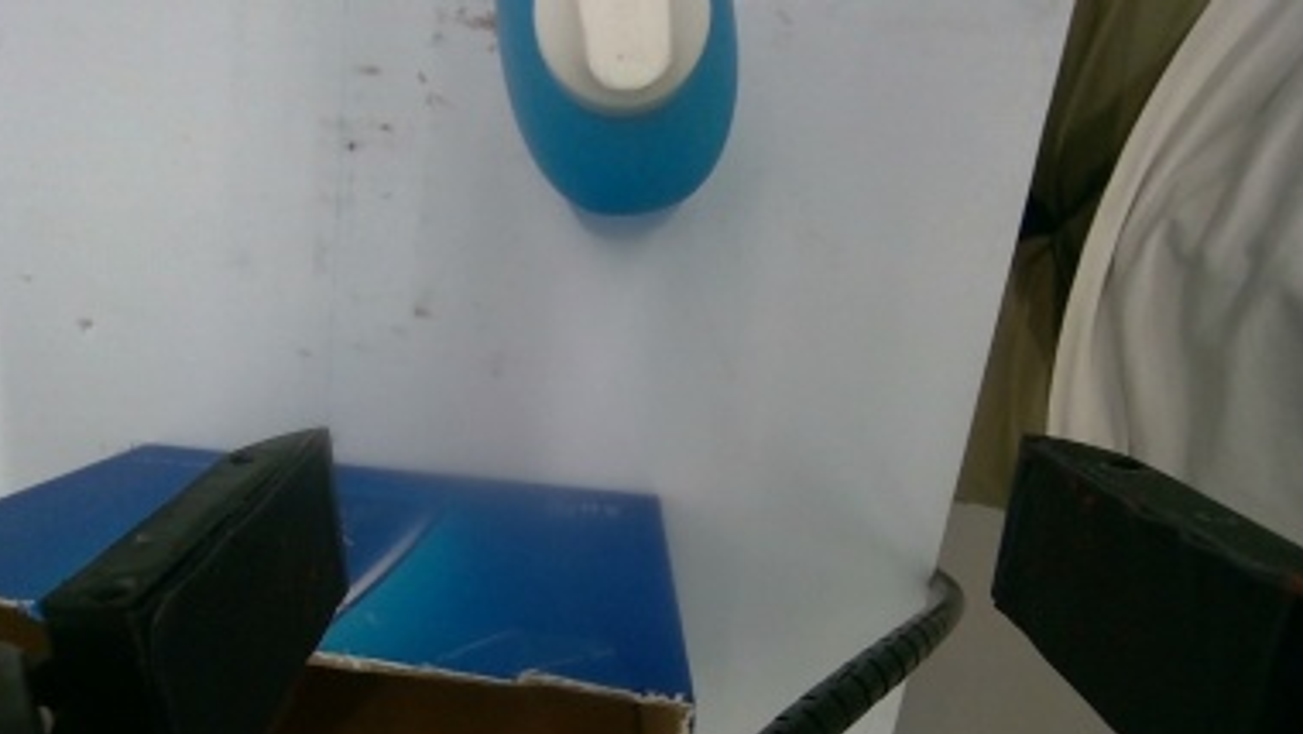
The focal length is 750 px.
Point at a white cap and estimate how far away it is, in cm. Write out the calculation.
Position in the image: (622, 46)
Opposite edges: (543, 56), (697, 56)
Apparent span = 697 - 543 = 154 px
Real span ~ 2.9 cm
Depth = focal length * real span / apparent span = 750 * 2.9 / 154 = 14.1 cm
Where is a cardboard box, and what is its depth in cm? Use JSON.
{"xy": [495, 704], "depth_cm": 33.5}
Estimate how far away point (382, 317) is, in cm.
33.3
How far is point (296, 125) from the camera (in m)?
0.315
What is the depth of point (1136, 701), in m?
0.075
